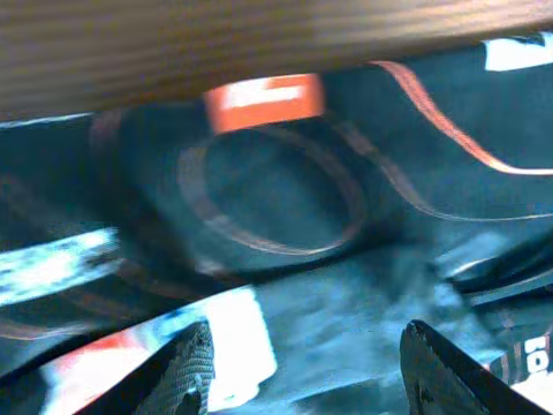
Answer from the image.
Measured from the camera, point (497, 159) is 10.7 centimetres away.
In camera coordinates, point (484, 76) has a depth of 9.9 centimetres.
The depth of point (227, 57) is 9.4 centimetres.
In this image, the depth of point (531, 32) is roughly 10.2 centimetres.
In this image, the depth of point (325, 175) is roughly 9.9 centimetres.
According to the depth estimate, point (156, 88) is 9.5 centimetres from the camera.
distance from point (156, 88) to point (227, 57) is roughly 1.9 centimetres
